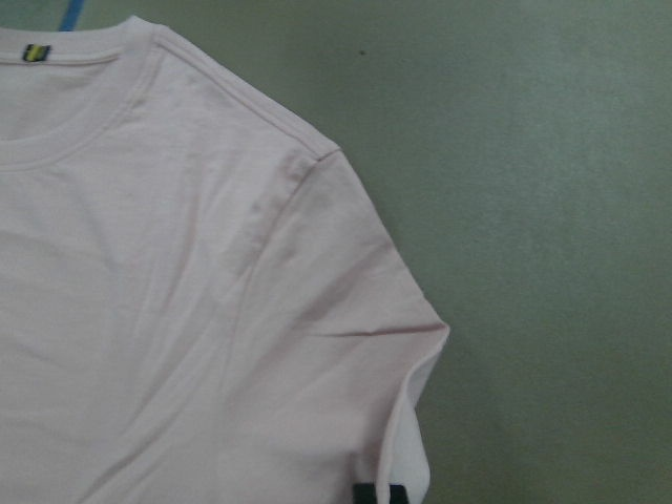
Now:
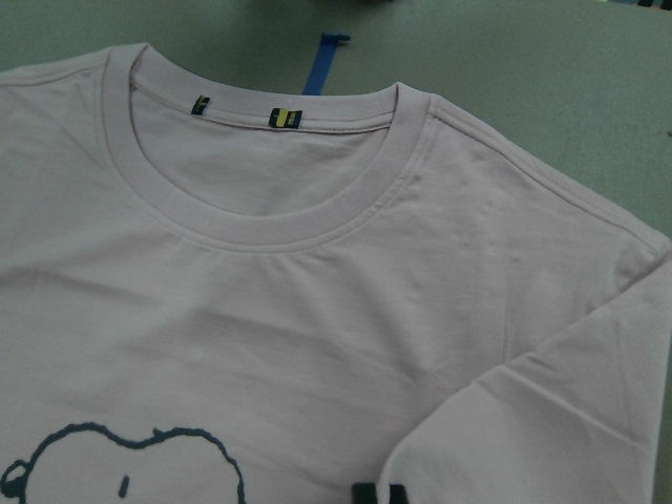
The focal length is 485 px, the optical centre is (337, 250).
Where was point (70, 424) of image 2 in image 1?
out of view
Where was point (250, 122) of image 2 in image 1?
[7, 58]
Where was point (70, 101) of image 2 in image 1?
out of view
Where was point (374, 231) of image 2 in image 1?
[98, 150]
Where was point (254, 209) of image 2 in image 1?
[4, 135]
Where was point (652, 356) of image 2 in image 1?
[306, 247]
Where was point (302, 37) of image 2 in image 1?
out of view
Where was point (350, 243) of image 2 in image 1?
[78, 160]
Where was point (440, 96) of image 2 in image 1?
[165, 26]
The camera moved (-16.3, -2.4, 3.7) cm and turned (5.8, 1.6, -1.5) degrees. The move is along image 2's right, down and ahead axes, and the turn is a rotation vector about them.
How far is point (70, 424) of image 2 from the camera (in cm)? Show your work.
Same point in image 1: out of view, so can't triangulate
Estimated depth ≈ 22.6 cm
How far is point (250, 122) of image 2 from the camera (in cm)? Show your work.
Same point in image 1: (7, 58)
Lens distortion: small
Without the rotation = (7, 58) rotated by (-5.8, -1.6, 1.5) degrees = (3, 101)
Shift in x = 3 − 250 = -247 px
Pixels from centre = 3 − 337 = -334 px
Depth = (focal length × move right − pixels from centre × move ahead) / shift = (485 × (-16.3) − (-334) × 3.7) / (-247) = (-7905.5 − (-1235.8)) / (-247) = -6669.7 / (-247) = 27.0 cm
